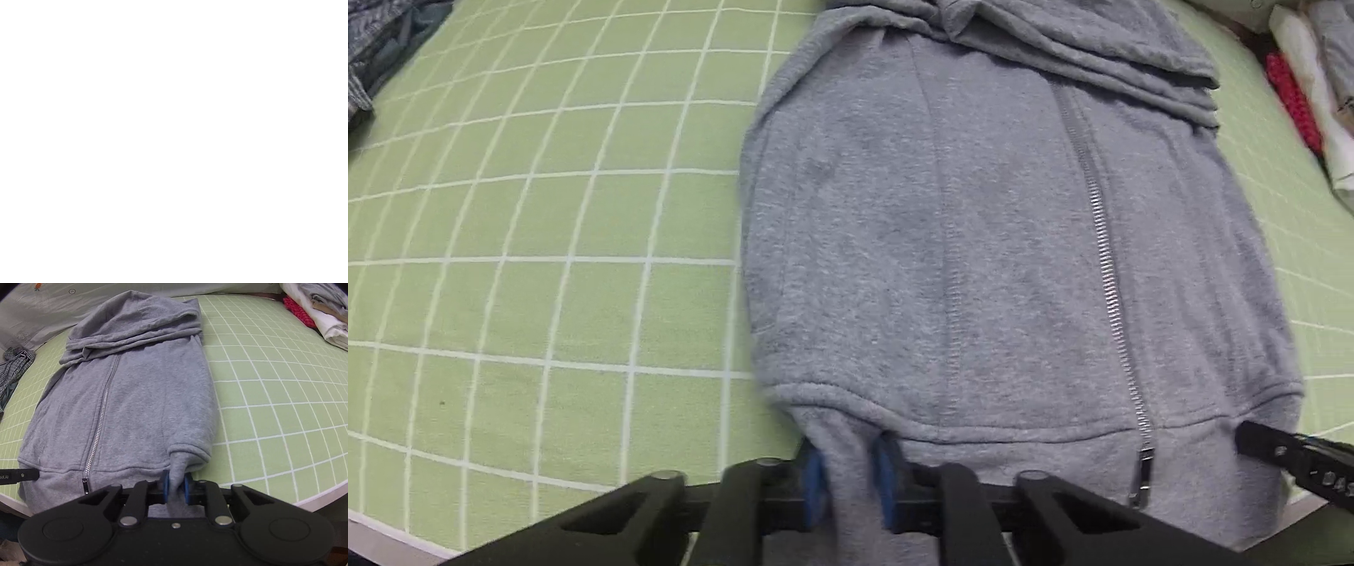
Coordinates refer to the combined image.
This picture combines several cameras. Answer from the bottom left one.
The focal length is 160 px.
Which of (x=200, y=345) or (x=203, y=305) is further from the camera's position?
(x=203, y=305)

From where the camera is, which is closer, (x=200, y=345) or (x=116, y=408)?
(x=116, y=408)

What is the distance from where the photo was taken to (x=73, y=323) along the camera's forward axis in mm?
460

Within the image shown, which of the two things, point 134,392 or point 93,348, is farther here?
point 93,348

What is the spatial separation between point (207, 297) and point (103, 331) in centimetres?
37.6

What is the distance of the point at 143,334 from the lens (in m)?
0.264

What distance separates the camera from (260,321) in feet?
1.003

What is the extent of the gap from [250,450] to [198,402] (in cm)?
8.1

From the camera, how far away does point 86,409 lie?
8.49 inches

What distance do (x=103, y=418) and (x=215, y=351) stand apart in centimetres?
21.2

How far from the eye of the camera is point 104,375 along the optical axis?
0.246 m

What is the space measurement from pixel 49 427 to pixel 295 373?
0.434 m

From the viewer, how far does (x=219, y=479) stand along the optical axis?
0.161 metres

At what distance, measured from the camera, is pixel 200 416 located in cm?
14.5

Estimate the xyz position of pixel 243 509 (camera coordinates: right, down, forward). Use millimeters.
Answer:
(31, 35, 66)

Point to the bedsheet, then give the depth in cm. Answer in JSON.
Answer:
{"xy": [282, 392], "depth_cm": 20.1}

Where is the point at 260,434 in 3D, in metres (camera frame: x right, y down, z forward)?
(0.100, 0.001, 0.177)

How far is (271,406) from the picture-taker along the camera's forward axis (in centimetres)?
19.2

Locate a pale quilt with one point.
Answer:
(43,311)
